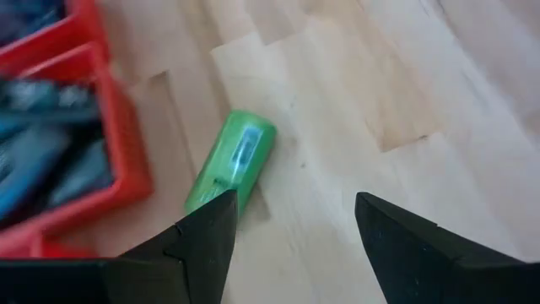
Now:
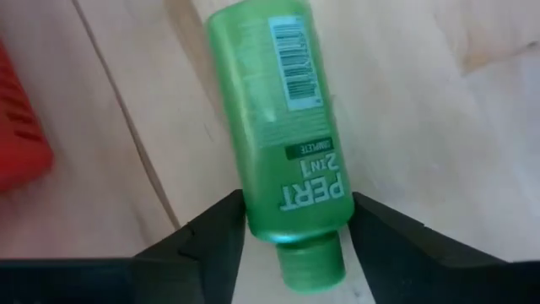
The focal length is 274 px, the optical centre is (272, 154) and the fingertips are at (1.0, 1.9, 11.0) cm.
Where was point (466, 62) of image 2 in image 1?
[383, 144]
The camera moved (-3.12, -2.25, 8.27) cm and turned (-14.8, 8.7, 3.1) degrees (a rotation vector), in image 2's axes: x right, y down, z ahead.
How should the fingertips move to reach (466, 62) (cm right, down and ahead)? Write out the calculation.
Match in image 1: (383, 144)
Lens distortion: small
Corrected for the turn = (383, 144) rotated by (14.8, -8.7, -3.1) degrees = (338, 68)
Disparity in x = 338 - 466 = -128 px
Pixels from centre = 338 - 272 = 66 px
Depth = (focal length · move right - pixels from centre · move ahead) / disparity = (274 · (-3.12) - 66 · 8.27) / (-128) = (-854.88 - 545.82) / (-128) = -1400.7 / (-128) = 10.9 cm
Right of the camera = (x - centre x) · depth / focal length = (466 - 272) · 10.9 / 274 = 7.7 cm
Down from the camera = (y - centre y) · depth / focal length = (62 - 154) · 10.9 / 274 = -3.7 cm
From the fingertips = (right, down, depth) - fingertips = (7.7, -3.7, 10.9) - (1.0, 1.9, 11.0) = (6.7, -5.6, -0.1) cm
Would closing now pinch that exact spot? no
